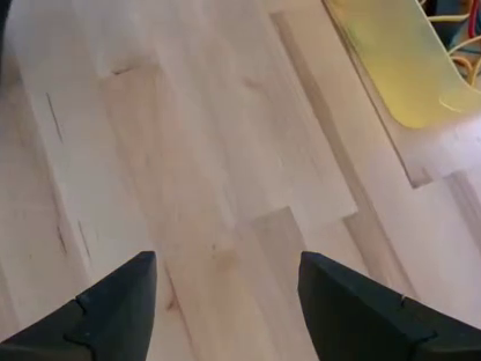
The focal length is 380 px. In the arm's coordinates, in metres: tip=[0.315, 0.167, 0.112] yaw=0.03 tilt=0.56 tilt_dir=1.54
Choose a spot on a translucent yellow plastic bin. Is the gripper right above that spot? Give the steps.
Translucent yellow plastic bin: pixel (426, 91)
Where the gripper would land: (209, 279)
Gap right in the image: about 0.147 m
Gap up in the image: about 0.126 m
Image right, in the arm's axes = (cos(yaw), sin(yaw)) = (cos(0.03), sin(0.03)) = (1.000, 0.030)
Image up, in the arm's axes = (-sin(yaw), cos(yaw)) = (-0.030, 1.000)
Move = gap right * image right + gap up * image up = 0.147 * (1.000, 0.030) + 0.126 * (-0.030, 1.000) = (0.143, 0.130) m
New position = tip + move = (0.315, 0.167) + (0.143, 0.130) = (0.458, 0.297) m
Distance to move = sqrt(0.143^2 + 0.130^2) = 0.193 m
Lined up (within 0.02 m)? 0.193 >= 0.02, so no
